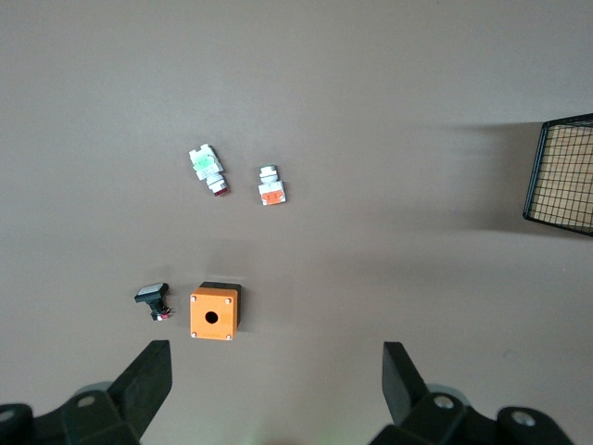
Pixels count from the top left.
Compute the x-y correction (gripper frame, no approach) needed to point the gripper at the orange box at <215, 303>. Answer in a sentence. To line the gripper up with the orange box at <215, 303> in its own frame, it should move 0.127 meters to the left and 0.100 meters down.
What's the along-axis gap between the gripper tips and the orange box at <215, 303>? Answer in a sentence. Along the gripper's pointing direction, the orange box at <215, 303> lies ahead of the fingertips by 0.413 meters.
